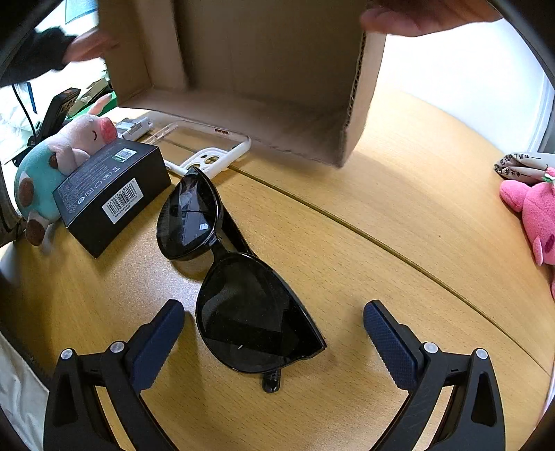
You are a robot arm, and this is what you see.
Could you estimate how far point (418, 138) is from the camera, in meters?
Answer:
0.257m.
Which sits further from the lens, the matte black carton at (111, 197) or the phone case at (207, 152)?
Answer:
The phone case.
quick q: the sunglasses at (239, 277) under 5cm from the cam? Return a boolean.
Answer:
False
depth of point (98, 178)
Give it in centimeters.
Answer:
12.8cm.
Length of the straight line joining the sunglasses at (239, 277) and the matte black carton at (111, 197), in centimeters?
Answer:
12.4cm.
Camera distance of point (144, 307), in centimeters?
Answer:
11.2cm.
